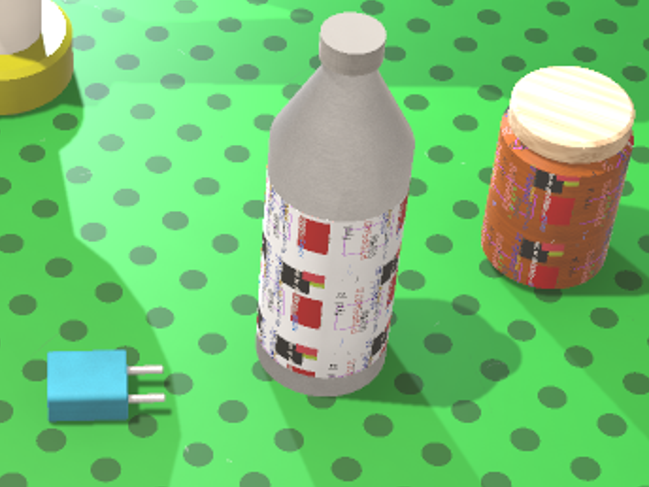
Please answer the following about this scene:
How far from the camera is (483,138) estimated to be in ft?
3.719

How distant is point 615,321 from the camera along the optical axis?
1.037m

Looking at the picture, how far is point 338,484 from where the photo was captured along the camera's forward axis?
945 millimetres

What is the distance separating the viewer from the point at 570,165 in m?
0.982

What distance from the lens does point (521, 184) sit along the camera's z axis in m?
0.998

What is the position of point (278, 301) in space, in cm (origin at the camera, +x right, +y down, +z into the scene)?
(-2.3, 2.9, 94.8)

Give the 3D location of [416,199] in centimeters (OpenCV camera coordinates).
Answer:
(5.3, -2.6, 109.3)

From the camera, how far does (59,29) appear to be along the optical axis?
3.688ft

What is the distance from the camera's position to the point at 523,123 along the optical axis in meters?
0.980

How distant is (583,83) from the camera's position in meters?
1.003

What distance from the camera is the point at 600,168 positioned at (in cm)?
98.5

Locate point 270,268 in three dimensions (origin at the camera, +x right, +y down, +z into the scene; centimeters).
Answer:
(-2.7, 1.3, 94.1)
